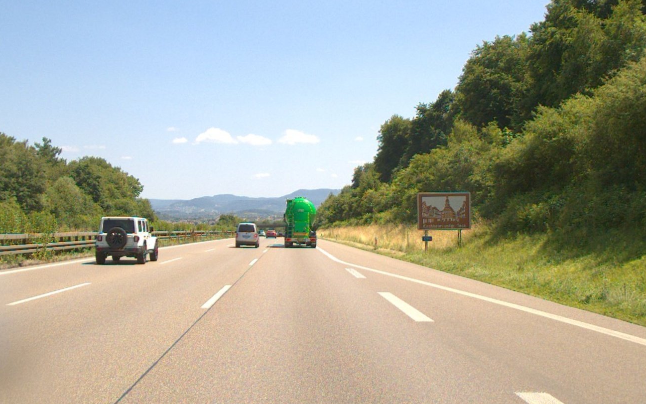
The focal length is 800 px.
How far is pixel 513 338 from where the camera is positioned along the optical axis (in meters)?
11.5

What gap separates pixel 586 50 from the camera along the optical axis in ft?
184

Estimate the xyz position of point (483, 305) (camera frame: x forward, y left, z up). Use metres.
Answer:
(16.37, -3.24, -1.99)

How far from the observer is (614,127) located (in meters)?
33.6

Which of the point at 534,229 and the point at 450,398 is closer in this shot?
the point at 450,398

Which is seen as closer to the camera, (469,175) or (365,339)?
(365,339)

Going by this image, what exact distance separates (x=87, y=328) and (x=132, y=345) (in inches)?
79.9

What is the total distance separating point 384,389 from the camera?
304 inches

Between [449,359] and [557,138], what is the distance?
33790mm

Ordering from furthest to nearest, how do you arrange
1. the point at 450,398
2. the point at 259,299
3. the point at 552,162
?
the point at 552,162 → the point at 259,299 → the point at 450,398

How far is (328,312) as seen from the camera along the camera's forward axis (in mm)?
14509

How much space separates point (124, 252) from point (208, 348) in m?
20.3

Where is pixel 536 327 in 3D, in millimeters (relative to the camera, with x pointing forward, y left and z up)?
(13000, -3400, -1908)

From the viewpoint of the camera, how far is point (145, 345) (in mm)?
10366

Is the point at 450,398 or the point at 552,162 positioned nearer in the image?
the point at 450,398

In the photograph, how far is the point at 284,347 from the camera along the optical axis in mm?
10225

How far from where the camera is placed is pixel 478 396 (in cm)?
741

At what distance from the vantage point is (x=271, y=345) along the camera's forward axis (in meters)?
10.5

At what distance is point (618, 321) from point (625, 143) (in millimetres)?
23254

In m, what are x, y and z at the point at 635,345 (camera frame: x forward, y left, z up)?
(10.90, -4.16, -1.83)

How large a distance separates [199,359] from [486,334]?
15.1 feet

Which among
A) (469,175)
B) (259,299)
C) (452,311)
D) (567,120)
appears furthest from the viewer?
(469,175)

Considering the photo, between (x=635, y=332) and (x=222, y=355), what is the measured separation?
6.55m
